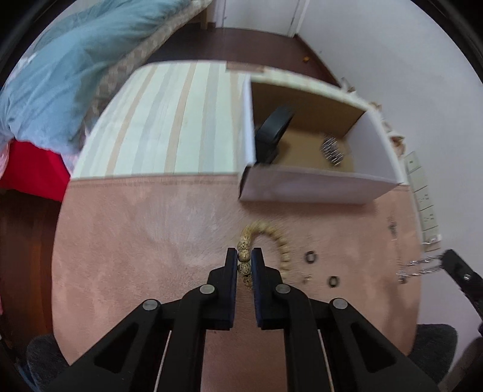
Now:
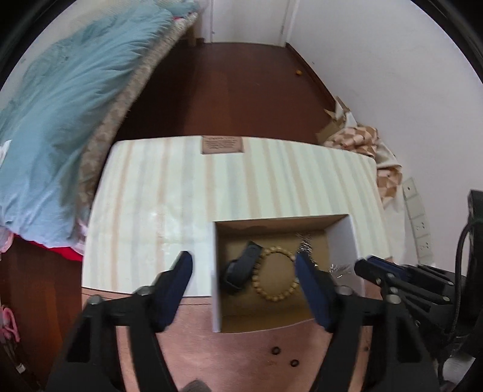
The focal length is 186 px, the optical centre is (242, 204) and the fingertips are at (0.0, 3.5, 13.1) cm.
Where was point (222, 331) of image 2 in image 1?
[258, 162]
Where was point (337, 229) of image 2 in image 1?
[357, 130]
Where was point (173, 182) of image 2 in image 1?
[198, 84]
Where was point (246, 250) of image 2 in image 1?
[277, 109]
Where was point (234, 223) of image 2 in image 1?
[267, 88]
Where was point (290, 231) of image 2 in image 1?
[313, 127]
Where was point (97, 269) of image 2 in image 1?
[95, 155]
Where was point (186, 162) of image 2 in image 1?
[212, 73]
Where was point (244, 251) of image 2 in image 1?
[275, 111]
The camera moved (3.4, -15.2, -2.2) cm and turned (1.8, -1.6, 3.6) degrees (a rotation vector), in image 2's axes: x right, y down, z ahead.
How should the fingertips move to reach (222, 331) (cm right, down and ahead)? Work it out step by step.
Match in image 1: (258, 162)
Lens distortion: too large to triangulate
Depth by eye ~ 15.6 cm
Right of the camera ~ -2.1 cm
Down from the camera ~ 12.9 cm
From the fingertips = (right, down, depth) - fingertips = (-2.1, 12.9, 15.6) - (0.0, 3.5, 13.1) = (-2.1, 9.4, 2.5) cm
Would closing now pinch that exact spot? no
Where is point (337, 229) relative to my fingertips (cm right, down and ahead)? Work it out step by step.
Match in image 1: (357, 130)
Lens distortion: too large to triangulate
Depth by eye ~ 23.8 cm
Right of the camera ~ 13.5 cm
Down from the camera ~ 3.6 cm
From the fingertips = (right, down, depth) - fingertips = (13.5, 3.6, 23.8) - (0.0, 3.5, 13.1) = (13.5, 0.1, 10.7) cm
Would closing now pinch that exact spot? no
